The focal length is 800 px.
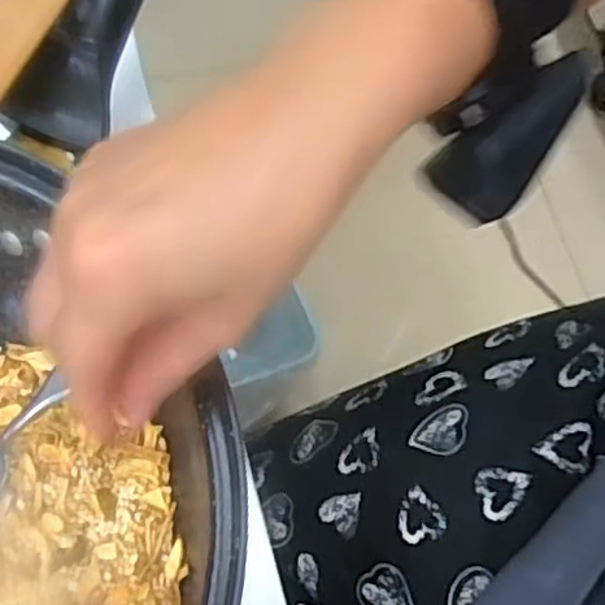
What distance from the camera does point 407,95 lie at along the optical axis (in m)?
0.238

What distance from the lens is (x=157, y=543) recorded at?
0.315 metres

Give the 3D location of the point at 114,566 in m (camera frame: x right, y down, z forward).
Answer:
(-0.075, 0.106, 0.309)

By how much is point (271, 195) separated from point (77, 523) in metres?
0.175

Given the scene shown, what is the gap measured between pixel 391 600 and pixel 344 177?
25.6 cm

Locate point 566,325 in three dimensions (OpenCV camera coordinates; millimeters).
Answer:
(142, 13, 455)

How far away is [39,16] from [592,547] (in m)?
0.320

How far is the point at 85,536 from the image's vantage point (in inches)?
12.52

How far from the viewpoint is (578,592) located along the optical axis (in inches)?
14.16

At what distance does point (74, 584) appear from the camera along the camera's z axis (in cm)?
30.5

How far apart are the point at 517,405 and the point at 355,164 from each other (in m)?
0.224

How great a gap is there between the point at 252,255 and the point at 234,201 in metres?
0.016

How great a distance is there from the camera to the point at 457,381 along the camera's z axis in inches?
17.53

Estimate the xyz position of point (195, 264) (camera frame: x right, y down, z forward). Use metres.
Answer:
(-0.031, -0.011, 0.224)

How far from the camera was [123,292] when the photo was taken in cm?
22.0

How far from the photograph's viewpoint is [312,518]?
42.6cm

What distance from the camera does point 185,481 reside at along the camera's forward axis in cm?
32.9
